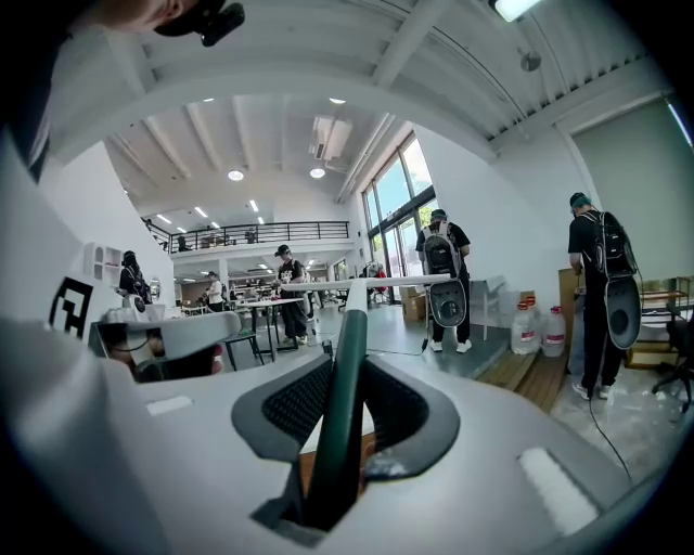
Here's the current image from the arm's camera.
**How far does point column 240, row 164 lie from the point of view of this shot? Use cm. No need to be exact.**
508

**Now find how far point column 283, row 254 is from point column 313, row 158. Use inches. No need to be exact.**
202

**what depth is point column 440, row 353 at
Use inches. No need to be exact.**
61

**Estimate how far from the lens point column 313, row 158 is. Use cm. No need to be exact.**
547

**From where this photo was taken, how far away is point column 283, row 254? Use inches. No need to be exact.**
97

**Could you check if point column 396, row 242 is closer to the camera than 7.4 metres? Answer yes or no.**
yes

